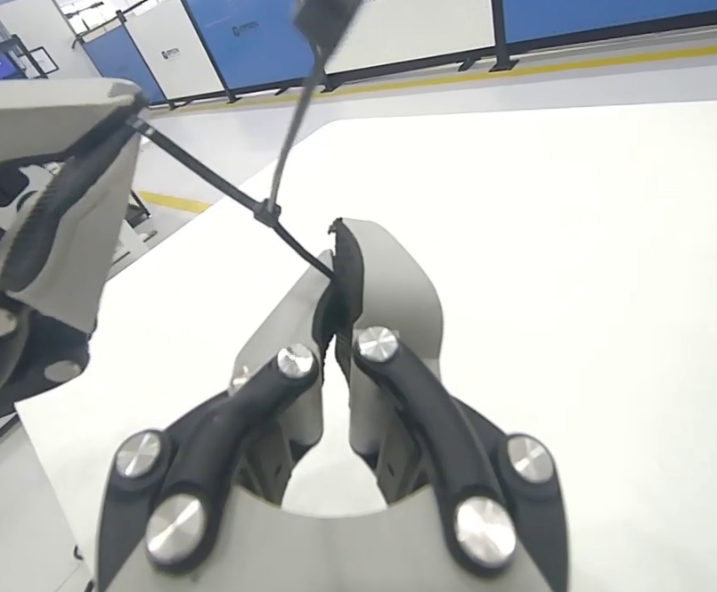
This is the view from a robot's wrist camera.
Measure pixel (495, 67) to pixel (658, 542), straight line.
A: 2278 mm
B: 3832 mm
C: 1355 mm
A
If I'm looking through this camera, how far away is pixel (493, 277)?
A: 1188 mm
B: 604 mm
C: 307 mm
C
From this vantage point, how far off is pixel (35, 562)?
A: 697 mm
B: 1092 mm
C: 445 mm
B
